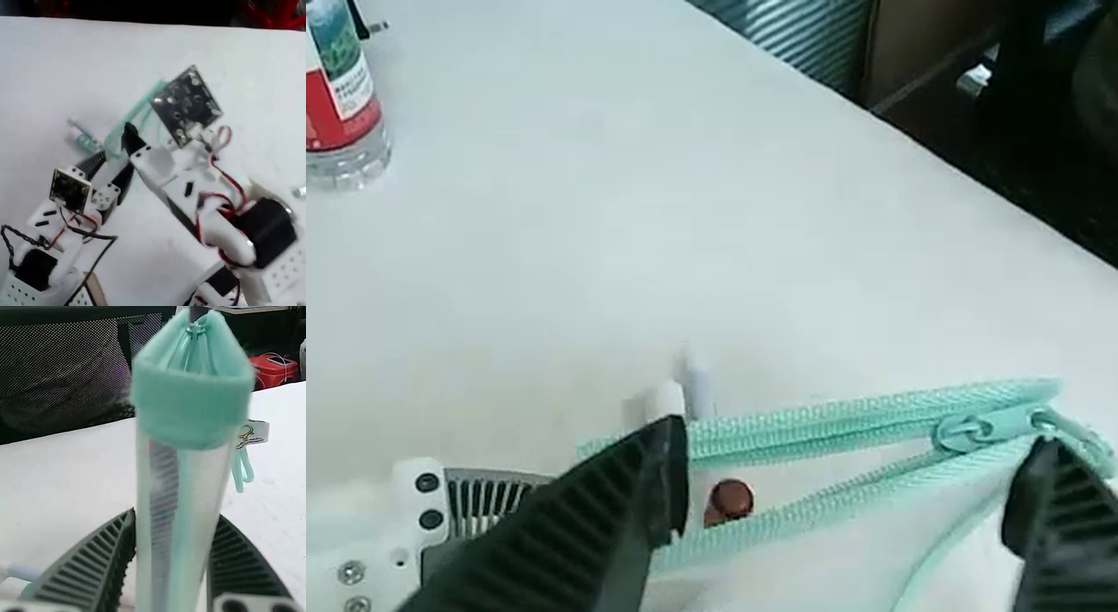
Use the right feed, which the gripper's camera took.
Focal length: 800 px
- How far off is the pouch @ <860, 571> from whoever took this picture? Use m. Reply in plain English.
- In this image, the depth of the pouch @ <860, 571> is roughly 0.362 meters.
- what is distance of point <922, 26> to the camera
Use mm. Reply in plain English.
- Measured from the camera, point <922, 26> is 1375 millimeters away.
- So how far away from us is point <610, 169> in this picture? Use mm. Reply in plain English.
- The distance between the lens and point <610, 169> is 497 millimeters.
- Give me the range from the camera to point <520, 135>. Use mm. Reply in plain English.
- In camera coordinates, point <520, 135> has a depth of 508 millimeters.
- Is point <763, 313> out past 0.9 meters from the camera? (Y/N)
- N
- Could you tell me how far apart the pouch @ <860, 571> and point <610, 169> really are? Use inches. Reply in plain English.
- In the real scene, the pouch @ <860, 571> and point <610, 169> are separated by 11.0 inches, point to point.
